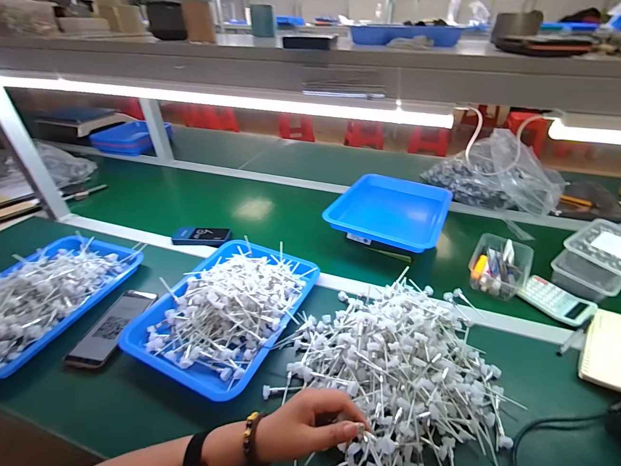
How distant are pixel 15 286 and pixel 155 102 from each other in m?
0.82

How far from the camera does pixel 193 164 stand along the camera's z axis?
1.31m

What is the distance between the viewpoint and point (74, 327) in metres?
0.61

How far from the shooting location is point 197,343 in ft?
1.80

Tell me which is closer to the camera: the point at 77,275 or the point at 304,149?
the point at 77,275

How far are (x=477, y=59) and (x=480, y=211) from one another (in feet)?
2.13

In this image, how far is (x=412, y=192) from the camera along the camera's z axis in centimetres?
87.9

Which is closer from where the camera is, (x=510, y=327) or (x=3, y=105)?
(x=510, y=327)

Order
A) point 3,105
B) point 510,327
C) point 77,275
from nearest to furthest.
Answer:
point 510,327 < point 77,275 < point 3,105

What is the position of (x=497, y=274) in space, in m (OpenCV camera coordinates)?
(0.432, 0.094, 0.674)

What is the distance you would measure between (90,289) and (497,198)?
3.559ft

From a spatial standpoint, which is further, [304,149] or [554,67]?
[304,149]

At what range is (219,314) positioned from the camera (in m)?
0.56

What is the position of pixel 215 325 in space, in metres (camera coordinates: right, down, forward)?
(-0.174, 0.171, 0.573)

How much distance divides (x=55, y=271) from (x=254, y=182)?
132.5 centimetres

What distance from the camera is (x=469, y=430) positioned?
0.42m

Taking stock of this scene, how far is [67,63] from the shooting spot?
678 mm

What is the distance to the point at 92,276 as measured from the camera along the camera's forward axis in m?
0.69

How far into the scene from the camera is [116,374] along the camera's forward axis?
1.838ft

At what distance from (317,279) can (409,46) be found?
46.5 cm

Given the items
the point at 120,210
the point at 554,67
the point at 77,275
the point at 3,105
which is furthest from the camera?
the point at 120,210

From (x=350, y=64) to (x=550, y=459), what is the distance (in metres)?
0.64

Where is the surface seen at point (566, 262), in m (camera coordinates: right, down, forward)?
(0.563, 0.065, 0.634)
